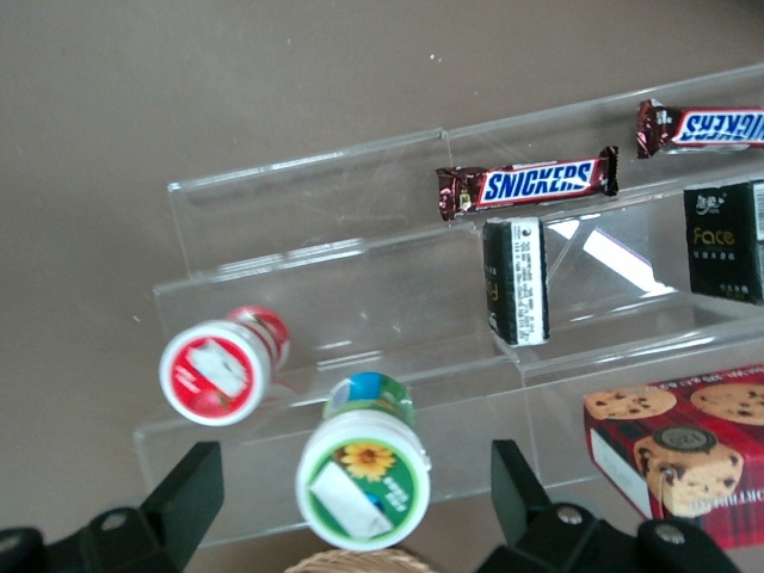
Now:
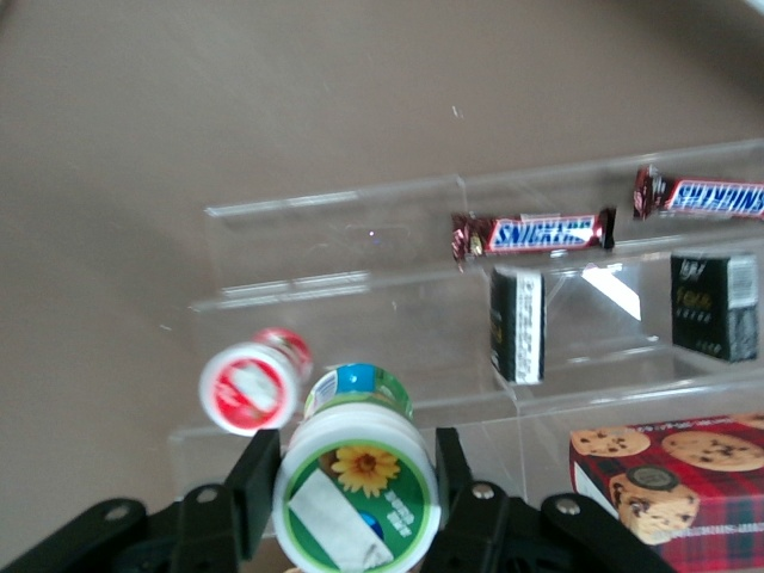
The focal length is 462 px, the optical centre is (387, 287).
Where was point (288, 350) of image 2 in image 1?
[259, 327]
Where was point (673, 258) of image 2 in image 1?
[688, 192]
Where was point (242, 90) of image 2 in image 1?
[195, 48]
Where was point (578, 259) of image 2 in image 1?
[579, 207]
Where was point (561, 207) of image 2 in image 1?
[557, 153]
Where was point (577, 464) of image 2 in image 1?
[594, 431]
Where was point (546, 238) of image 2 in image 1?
[541, 186]
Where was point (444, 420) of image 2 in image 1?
[440, 393]
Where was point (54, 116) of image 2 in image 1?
out of view
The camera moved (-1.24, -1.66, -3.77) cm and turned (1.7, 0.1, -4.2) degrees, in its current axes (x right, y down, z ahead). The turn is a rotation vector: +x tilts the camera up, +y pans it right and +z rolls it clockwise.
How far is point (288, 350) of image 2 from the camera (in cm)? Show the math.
Match in image 1: (259, 327)
Lens distortion: small
With the camera's turn undone = (259, 327) rotated by (-1.7, -0.1, 4.2) degrees = (255, 331)
Shift in x = 255 - 288 = -33 px
Pixels from centre = 255 - 387 = -132 px
Depth = (focal length * move right - pixels from centre * move ahead) / shift = (462 * (-1.24) - (-132) * (-3.77)) / (-33) = (-572.88 - 497.64) / (-33) = -1070.52 / (-33) = 32.4 cm
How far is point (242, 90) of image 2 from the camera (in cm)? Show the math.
Match in image 1: (195, 48)
Lens distortion: small
With the camera's turn undone = (195, 48) rotated by (-1.7, -0.1, 4.2) degrees = (214, 52)
Shift in y = 52 - 90 = -38 px
Pixels from centre = 52 - 287 = -235 px
Depth = (focal length * move down - pixels from centre * move ahead) / shift = (462 * (-1.66) - (-235) * (-3.77)) / (-38) = (-766.92 - 885.95) / (-38) = -1652.87 / (-38) = 43.5 cm
